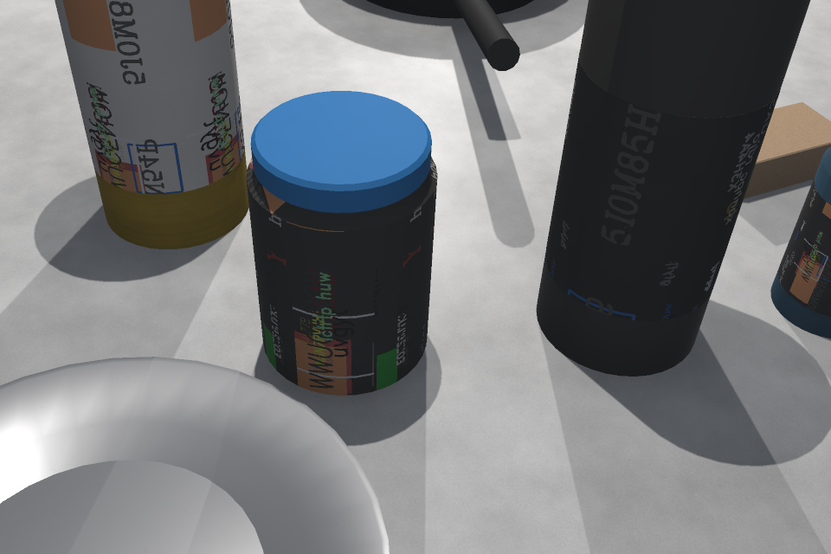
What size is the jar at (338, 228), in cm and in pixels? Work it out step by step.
True span ≈ 14.6 cm
Edges: (328, 394), (347, 91)
Span in pixels = √((347 - 328)² + (394 - 91)²) = 304 px
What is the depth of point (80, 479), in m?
0.409
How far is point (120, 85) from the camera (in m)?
0.466
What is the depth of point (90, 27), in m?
0.448
